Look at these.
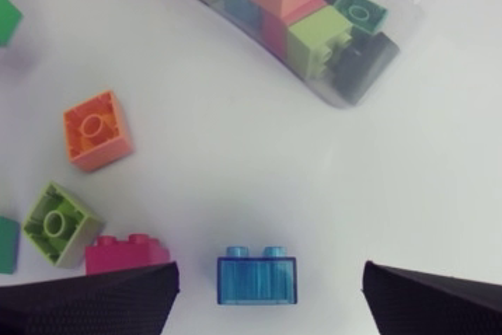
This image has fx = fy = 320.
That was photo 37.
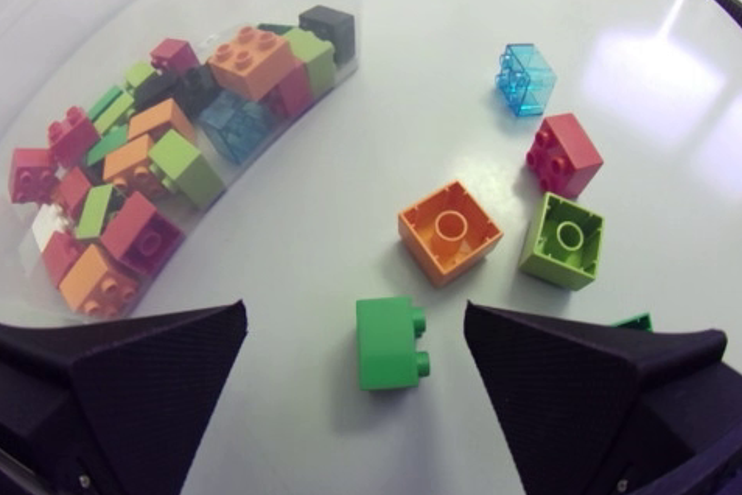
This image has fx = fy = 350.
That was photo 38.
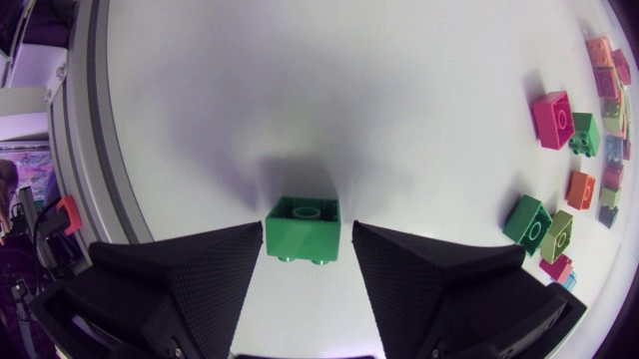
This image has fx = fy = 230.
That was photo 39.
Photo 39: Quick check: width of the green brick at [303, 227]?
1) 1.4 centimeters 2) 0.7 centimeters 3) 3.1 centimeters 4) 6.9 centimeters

3

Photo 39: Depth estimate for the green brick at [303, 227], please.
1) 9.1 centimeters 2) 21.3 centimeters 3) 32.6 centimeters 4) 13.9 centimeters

1

